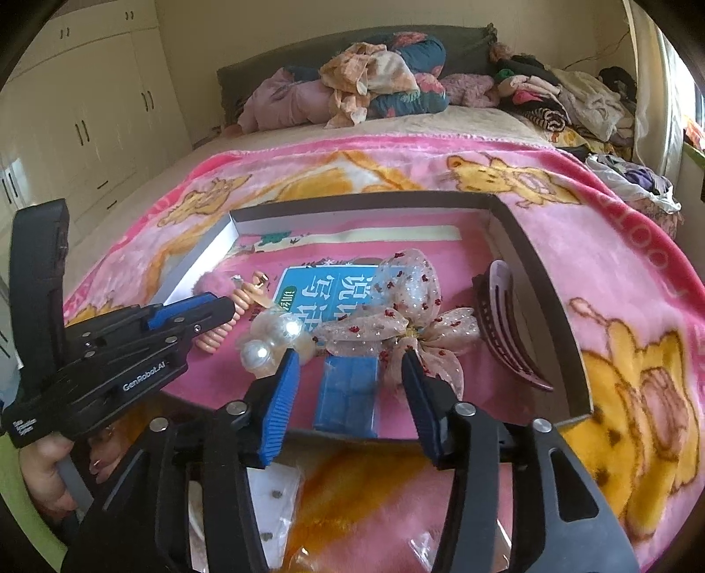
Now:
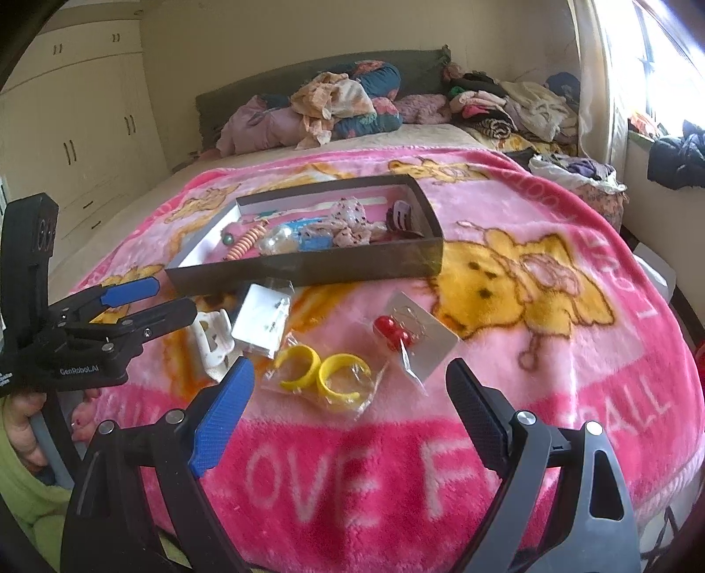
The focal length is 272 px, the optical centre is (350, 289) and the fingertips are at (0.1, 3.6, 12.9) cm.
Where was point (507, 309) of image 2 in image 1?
[617, 503]
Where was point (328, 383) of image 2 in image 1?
out of view
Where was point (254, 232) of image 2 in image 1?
[243, 297]
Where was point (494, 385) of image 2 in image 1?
out of view
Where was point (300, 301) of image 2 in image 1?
[317, 481]
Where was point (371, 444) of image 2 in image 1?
out of view
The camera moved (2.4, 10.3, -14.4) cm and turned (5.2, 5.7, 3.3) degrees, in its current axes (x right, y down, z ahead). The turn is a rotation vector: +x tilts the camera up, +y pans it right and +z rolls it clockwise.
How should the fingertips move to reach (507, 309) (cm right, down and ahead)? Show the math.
Match in image 1: (617, 503)
Lens distortion: too large to triangulate
Depth ≈ 20.3 cm
Right of the camera ≈ 13.4 cm
Down from the camera ≈ 1.7 cm
From the fingertips = (right, down, depth) − fingertips = (13.4, 1.7, 20.3) − (0.1, 3.6, 12.9) = (13.3, -1.9, 7.4) cm
Is that point where the fingertips would close? no
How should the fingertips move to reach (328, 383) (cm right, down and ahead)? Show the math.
Match in image 1: out of view, so can't triangulate
Depth ≈ 17.6 cm
Right of the camera ≈ -1.5 cm
Down from the camera ≈ 6.4 cm
From the fingertips = (right, down, depth) − fingertips = (-1.5, 6.4, 17.6) − (0.1, 3.6, 12.9) = (-1.6, 2.8, 4.7) cm
Is that point where the fingertips would close? no
